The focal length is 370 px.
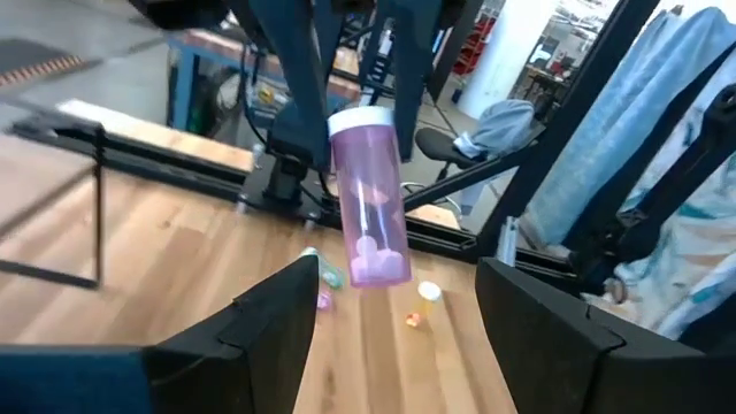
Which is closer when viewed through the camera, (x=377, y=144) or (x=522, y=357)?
(x=522, y=357)

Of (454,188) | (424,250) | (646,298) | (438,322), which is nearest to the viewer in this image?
(438,322)

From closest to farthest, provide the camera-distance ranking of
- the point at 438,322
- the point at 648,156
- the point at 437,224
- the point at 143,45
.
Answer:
the point at 438,322 → the point at 437,224 → the point at 648,156 → the point at 143,45

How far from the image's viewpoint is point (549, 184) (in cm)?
320.4

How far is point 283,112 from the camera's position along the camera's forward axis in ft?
1.696

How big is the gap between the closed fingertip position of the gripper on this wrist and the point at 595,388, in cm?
5.7

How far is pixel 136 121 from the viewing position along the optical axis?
2.203ft

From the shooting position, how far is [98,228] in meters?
0.342

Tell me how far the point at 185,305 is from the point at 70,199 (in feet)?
0.730

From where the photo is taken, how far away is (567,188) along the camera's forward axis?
9.359 ft

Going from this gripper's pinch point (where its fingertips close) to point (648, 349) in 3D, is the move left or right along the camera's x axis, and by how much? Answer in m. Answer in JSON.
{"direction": "right", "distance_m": 0.034}

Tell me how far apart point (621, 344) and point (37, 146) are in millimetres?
386

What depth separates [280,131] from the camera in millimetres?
515

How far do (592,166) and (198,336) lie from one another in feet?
10.014

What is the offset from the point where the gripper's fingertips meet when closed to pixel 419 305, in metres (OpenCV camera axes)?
(0.057, 0.111, 0.399)

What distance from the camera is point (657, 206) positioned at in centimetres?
59.1

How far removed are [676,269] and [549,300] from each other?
2596 millimetres

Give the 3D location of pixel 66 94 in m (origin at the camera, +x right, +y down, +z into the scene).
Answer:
(-1.904, -0.722, 2.305)

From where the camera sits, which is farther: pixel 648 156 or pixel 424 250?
pixel 648 156

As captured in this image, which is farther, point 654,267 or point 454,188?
point 654,267

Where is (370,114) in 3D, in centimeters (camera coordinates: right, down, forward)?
(0.0, -3.7, 14.2)

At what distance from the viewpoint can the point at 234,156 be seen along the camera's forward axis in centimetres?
68.4

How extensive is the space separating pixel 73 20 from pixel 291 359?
468.0cm

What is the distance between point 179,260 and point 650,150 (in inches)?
110.33

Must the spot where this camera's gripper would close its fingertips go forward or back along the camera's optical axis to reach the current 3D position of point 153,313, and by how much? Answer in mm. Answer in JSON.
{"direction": "forward", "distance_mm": 263}

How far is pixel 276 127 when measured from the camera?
51.4cm

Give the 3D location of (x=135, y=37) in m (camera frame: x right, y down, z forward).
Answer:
(-2.311, -1.698, 3.620)
